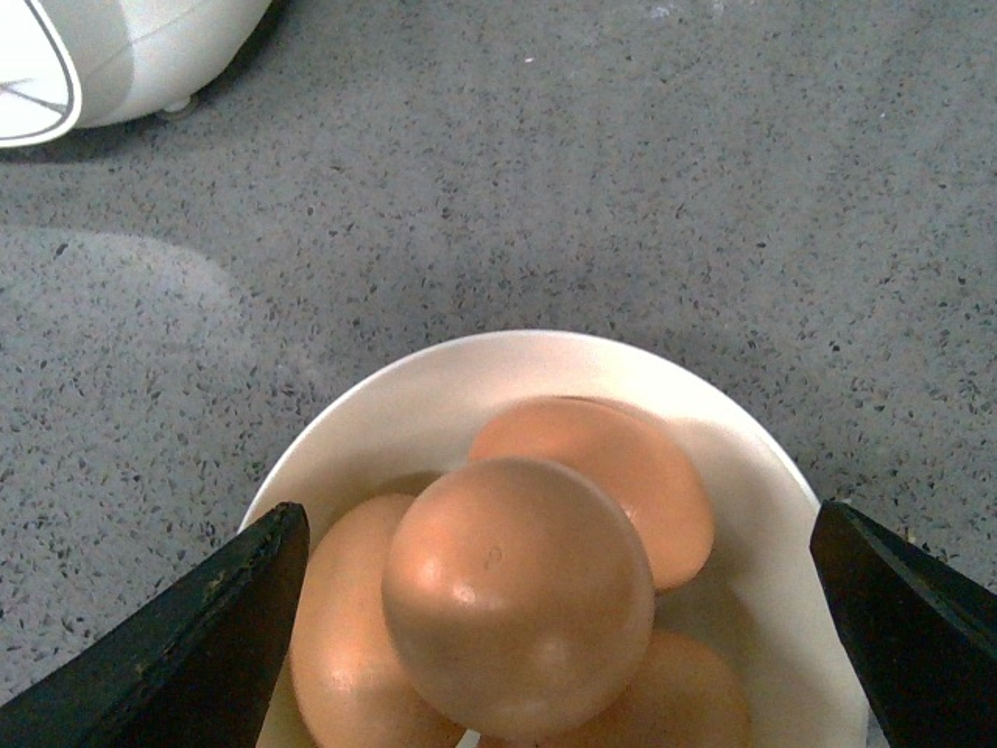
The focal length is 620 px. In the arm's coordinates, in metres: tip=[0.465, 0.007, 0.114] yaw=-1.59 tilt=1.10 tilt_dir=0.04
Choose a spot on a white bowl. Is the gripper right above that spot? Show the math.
White bowl: at (402, 427)
Spot straight below the gripper: (548, 520)
Gap right in the picture ≈ -0.033 m
Gap up in the picture ≈ 0.031 m
Picture right, in the arm's axes = (cos(yaw), sin(yaw)) = (cos(-1.59), sin(-1.59)) = (-0.019, -1.000)
Picture up, in the arm's axes = (-sin(yaw), cos(yaw)) = (1.000, -0.019)
Move = gap right * picture right + gap up * picture up = -0.033 * (-0.019, -1.000) + 0.031 * (1.000, -0.019) = (0.032, 0.032) m
New position = tip + move = (0.465, 0.007) + (0.032, 0.032) = (0.497, 0.039) m
Length of the move = sqrt(0.032^2 + 0.032^2) = 0.045 m
Lined up (within 0.02 m)? 0.045 >= 0.02, so no
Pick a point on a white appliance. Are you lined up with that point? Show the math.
White appliance: at (84, 63)
Spot straight below the gripper: (548, 520)
Gap right in the picture ≈ -0.145 m
Gap up in the picture ≈ 0.157 m
Picture right, in the arm's axes = (cos(yaw), sin(yaw)) = (cos(-1.59), sin(-1.59)) = (-0.019, -1.000)
Picture up, in the arm's axes = (-sin(yaw), cos(yaw)) = (1.000, -0.019)
Move = gap right * picture right + gap up * picture up = -0.145 * (-0.019, -1.000) + 0.157 * (1.000, -0.019) = (0.160, 0.142) m
New position = tip + move = (0.465, 0.007) + (0.160, 0.142) = (0.625, 0.149) m
Length of the move = sqrt(0.160^2 + 0.142^2) = 0.214 m
Lined up (within 0.02 m)? 0.214 >= 0.02, so no
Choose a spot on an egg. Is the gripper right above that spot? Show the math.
Egg: at (521, 591)
Spot straight below the gripper: (548, 520)
Gap right in the picture ≈ -0.004 m
Gap up in the picture ≈ -0.014 m
Picture right, in the arm's axes = (cos(yaw), sin(yaw)) = (cos(-1.59), sin(-1.59)) = (-0.019, -1.000)
Picture up, in the arm's axes = (-sin(yaw), cos(yaw)) = (1.000, -0.019)
Move = gap right * picture right + gap up * picture up = -0.004 * (-0.019, -1.000) + (-0.014) * (1.000, -0.019) = (-0.014, 0.004) m
New position = tip + move = (0.465, 0.007) + (-0.014, 0.004) = (0.451, 0.011) m
Length of the move = sqrt((-0.014)^2 + 0.004^2) = 0.015 m
Lined up (within 0.02 m)? 0.015 < 0.02, so yes
